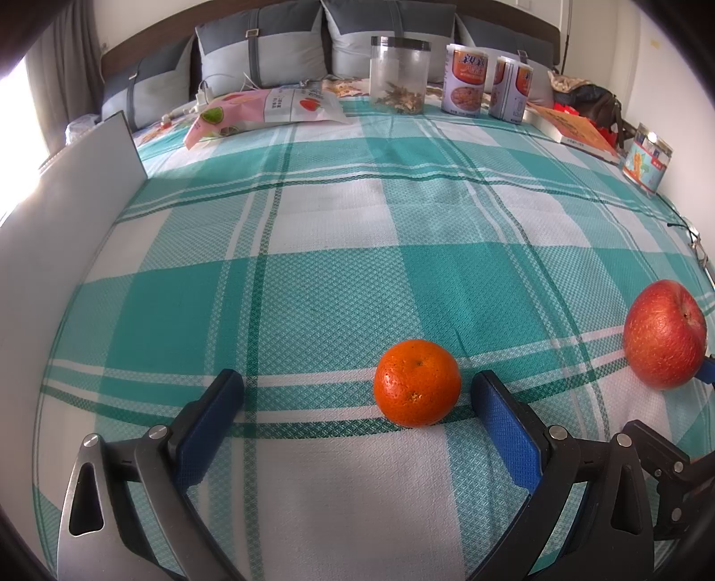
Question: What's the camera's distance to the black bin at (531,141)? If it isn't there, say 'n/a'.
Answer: n/a

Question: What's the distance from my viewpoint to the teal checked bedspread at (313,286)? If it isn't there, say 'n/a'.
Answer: 13.9 cm

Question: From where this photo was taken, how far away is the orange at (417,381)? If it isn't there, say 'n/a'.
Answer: 8.6 cm

